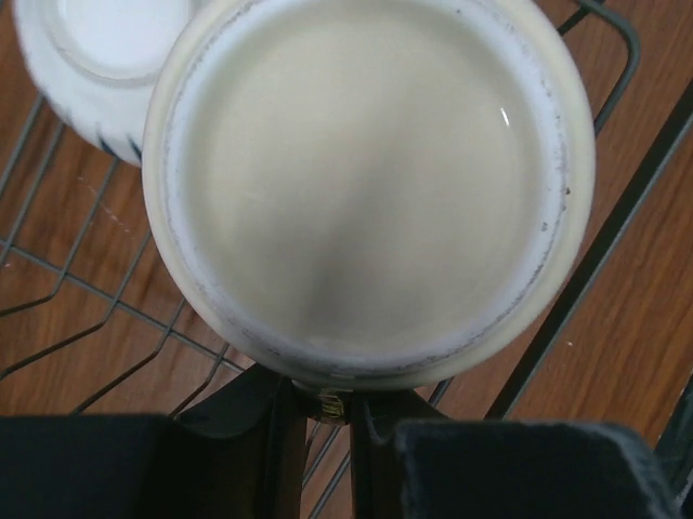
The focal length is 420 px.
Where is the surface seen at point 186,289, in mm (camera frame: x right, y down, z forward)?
(-32, 5, 80)

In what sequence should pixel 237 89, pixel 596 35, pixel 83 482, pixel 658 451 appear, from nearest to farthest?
pixel 83 482, pixel 237 89, pixel 596 35, pixel 658 451

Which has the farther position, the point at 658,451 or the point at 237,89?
the point at 658,451

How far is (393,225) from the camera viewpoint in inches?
3.00

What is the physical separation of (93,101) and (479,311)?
0.157m

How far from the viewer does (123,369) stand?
24.0 centimetres

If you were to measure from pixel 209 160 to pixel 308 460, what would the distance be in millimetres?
213

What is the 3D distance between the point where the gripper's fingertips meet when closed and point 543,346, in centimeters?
14.2

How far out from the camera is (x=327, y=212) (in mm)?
77

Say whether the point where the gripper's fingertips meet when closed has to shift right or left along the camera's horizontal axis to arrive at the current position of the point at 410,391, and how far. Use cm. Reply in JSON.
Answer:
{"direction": "right", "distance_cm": 2.0}

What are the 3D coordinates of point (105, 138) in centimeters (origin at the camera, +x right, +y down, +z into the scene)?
(-9.7, -4.9, 16.3)

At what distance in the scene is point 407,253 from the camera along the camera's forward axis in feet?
0.252

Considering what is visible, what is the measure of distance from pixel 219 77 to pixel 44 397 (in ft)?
0.844

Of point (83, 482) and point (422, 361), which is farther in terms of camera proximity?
point (422, 361)

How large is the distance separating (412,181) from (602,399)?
0.225 meters

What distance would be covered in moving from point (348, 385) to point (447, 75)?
2.36 inches

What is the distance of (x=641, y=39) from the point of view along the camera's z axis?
0.212m

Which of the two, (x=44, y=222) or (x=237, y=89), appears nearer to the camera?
(x=237, y=89)

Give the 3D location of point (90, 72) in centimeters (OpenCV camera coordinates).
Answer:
(-9.3, -6.7, 14.8)

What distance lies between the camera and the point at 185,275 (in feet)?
0.258

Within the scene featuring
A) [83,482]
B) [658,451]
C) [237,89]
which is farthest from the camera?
[658,451]

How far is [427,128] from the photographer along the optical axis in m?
0.072

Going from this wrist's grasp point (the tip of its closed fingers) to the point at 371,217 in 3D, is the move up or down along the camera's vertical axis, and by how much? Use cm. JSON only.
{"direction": "up", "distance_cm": 3.3}

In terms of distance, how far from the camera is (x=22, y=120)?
0.225m

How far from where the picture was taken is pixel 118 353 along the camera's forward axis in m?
0.239

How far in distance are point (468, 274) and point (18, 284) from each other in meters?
0.264

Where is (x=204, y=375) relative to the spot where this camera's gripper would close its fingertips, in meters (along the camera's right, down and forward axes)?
(-0.077, 0.040, 0.091)
